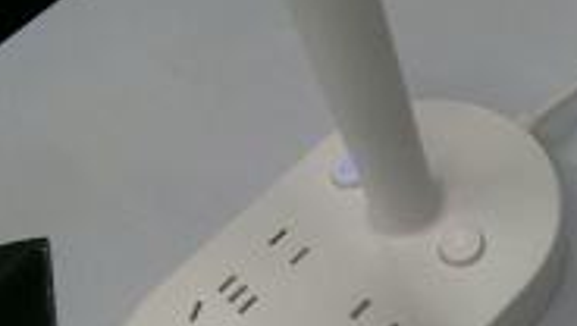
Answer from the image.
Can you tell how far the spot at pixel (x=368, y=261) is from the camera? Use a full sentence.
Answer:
The distance between the lens and the spot at pixel (x=368, y=261) is 22.4cm.
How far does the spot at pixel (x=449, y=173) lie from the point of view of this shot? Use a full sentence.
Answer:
As far as I can tell, the spot at pixel (x=449, y=173) is 23.5cm from the camera.
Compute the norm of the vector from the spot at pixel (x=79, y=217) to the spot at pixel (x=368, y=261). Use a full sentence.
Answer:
The 3D distance between the spot at pixel (x=79, y=217) and the spot at pixel (x=368, y=261) comes to 16.5cm.
